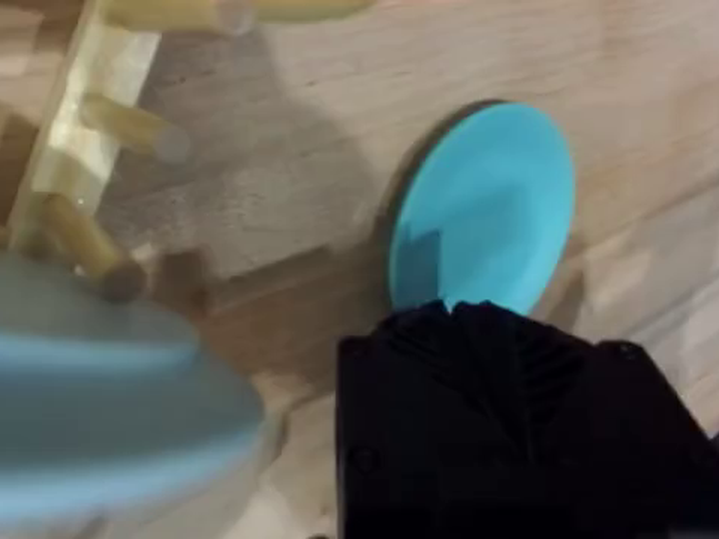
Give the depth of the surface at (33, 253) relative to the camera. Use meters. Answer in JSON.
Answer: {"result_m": 0.125}
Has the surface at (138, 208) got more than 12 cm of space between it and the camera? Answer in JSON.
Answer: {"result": true}
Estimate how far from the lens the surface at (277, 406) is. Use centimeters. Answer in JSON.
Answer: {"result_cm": 21.0}
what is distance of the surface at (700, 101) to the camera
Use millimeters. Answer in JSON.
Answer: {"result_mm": 335}
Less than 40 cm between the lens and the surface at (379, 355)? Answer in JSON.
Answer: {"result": true}
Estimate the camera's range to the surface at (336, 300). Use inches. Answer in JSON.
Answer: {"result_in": 8.3}
